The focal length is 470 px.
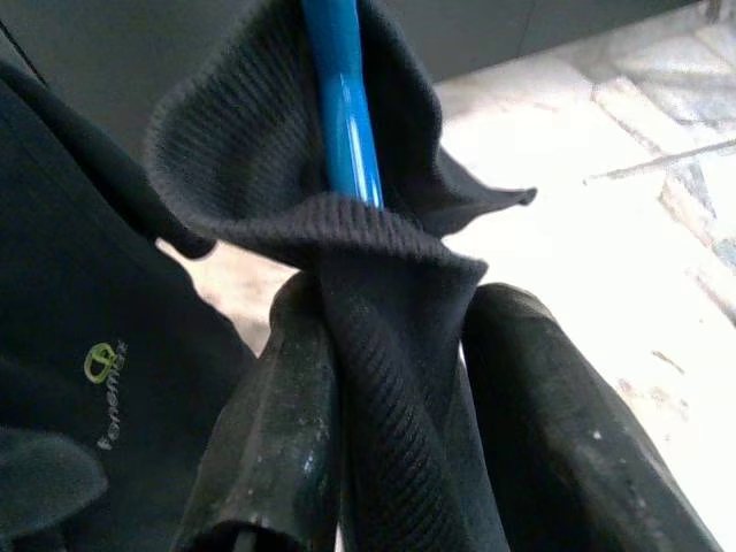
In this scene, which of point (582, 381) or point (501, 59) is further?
point (501, 59)

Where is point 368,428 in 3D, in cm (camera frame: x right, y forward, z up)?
(-0.1, 6.6, -2.2)

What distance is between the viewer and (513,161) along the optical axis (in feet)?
3.44

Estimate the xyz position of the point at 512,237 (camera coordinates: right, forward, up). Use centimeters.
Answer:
(28.3, 95.5, 7.8)

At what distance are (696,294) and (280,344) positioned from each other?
1057 millimetres

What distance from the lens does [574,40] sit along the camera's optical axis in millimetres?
903

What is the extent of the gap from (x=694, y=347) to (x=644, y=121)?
1.884 ft

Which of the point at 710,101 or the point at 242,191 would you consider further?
the point at 710,101

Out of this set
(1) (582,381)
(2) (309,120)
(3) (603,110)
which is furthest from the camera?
(3) (603,110)

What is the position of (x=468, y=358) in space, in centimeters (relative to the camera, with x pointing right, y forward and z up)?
(1.8, 8.7, -1.5)

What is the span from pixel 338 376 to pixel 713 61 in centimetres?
159.2

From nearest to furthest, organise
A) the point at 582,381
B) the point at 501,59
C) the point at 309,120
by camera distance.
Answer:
the point at 582,381
the point at 309,120
the point at 501,59

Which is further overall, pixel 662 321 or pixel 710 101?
pixel 710 101

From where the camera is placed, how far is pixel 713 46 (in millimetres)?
1268

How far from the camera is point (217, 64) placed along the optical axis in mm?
71

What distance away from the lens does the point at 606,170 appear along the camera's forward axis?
1.04 meters

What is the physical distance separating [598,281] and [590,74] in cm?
61.0

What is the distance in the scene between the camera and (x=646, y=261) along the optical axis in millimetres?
938

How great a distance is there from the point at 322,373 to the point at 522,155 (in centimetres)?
109.0

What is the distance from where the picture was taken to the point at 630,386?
81.8 centimetres

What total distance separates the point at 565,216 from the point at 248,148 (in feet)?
3.29

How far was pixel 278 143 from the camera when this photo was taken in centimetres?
8.4

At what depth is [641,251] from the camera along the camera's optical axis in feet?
3.11
